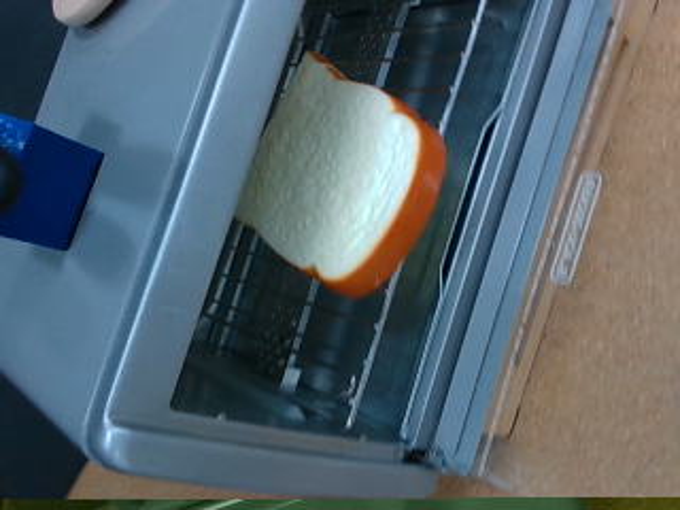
the spot at pixel (x=528, y=35) camera range: 36.0 centimetres
the spot at pixel (x=536, y=171) z distance from camera: 35.4 centimetres
closer one (the spot at pixel (x=296, y=149), the spot at pixel (x=236, y=309)): the spot at pixel (x=296, y=149)
distance between the spot at pixel (x=236, y=309) and the spot at pixel (x=536, y=171): 24.0 centimetres
nearer to lens (the spot at pixel (x=292, y=477) / the spot at pixel (x=270, y=385)): the spot at pixel (x=292, y=477)
the spot at pixel (x=566, y=249) camera distance: 34.0 centimetres
